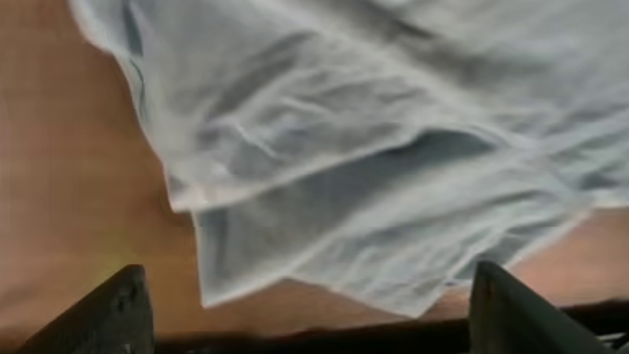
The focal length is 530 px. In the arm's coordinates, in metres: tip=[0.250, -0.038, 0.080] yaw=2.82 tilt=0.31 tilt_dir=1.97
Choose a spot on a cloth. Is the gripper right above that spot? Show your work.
Cloth: at (460, 18)
Spot straight below the gripper: (253, 27)
Gap right in the image: about 0.070 m
Gap up in the image: about -0.005 m
Image right, in the arm's axes = (cos(yaw), sin(yaw)) = (cos(2.82), sin(2.82)) = (-0.949, 0.316)
Image up, in the arm's axes = (-sin(yaw), cos(yaw)) = (-0.316, -0.949)
Move = gap right * image right + gap up * image up = 0.070 * (-0.949, 0.316) + (-0.005) * (-0.316, -0.949) = (-0.065, 0.027) m
Target = tip + move = (0.250, -0.038) + (-0.065, 0.027) = (0.185, -0.011) m
Distance to move = sqrt((-0.065)^2 + 0.027^2) = 0.070 m
Lined up (within 0.02 m)? 0.070 >= 0.02, so no
